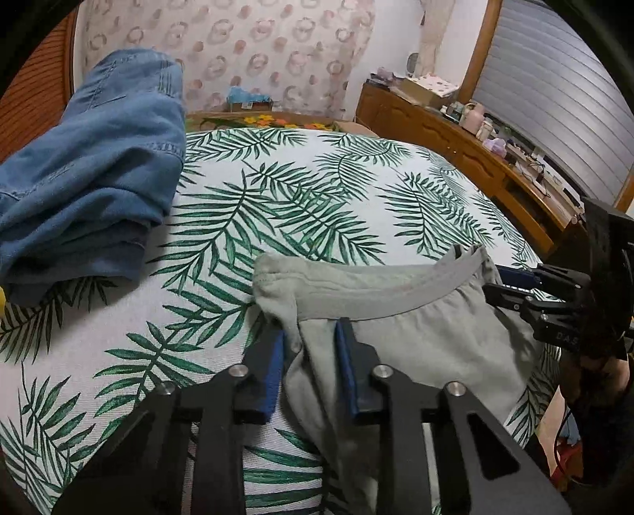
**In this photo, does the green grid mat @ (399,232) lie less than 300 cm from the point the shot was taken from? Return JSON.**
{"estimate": null}

